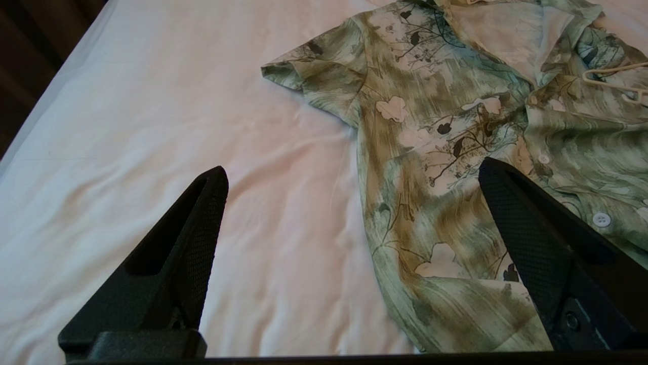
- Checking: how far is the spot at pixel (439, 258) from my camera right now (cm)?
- Somewhere near 29.9 cm.
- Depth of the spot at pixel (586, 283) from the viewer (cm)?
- That's 7.4 cm.
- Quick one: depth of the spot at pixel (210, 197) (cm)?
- 10.4 cm.
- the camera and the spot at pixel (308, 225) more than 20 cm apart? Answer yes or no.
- yes
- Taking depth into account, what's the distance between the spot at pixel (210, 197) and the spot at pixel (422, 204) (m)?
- My estimate is 0.265 m.
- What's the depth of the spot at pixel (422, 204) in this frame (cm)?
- The camera is 33.2 cm from the spot at pixel (422, 204).
